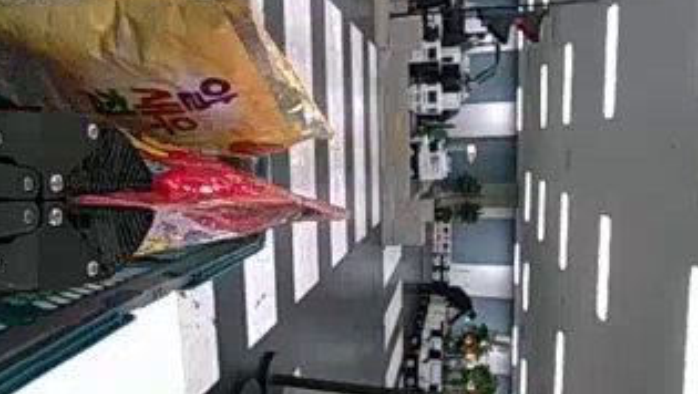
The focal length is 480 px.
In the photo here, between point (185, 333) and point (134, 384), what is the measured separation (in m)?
1.519

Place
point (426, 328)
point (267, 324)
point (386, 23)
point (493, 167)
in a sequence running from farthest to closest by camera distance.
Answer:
point (493, 167)
point (426, 328)
point (386, 23)
point (267, 324)

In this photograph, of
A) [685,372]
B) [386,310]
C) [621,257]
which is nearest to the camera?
[685,372]

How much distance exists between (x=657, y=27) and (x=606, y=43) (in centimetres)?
157.8

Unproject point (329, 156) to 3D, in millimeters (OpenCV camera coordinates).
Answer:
(-174, -342, 4025)

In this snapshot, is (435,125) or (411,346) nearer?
(411,346)

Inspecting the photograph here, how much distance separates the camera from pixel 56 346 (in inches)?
7.50

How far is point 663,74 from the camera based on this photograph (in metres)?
4.352

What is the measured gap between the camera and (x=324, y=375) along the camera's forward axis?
391.4cm

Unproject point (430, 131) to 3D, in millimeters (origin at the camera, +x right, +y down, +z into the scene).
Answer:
(1588, -1288, 9683)

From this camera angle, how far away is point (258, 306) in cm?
261.5

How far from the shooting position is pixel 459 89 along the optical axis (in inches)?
378.54

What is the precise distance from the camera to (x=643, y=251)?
473.8 centimetres

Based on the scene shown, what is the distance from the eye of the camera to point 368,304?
5702 mm

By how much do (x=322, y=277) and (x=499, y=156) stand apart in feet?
34.528

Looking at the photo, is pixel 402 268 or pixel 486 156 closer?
pixel 402 268

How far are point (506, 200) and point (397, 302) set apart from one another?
6.425 metres

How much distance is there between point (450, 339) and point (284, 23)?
9092 millimetres

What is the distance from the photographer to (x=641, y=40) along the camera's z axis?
486.4cm

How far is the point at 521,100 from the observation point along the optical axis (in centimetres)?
1301.4

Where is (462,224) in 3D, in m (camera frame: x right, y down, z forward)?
(3.111, 0.777, 13.778)

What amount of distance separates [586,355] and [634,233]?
8.131 feet

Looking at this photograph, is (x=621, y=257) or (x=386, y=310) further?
(x=386, y=310)
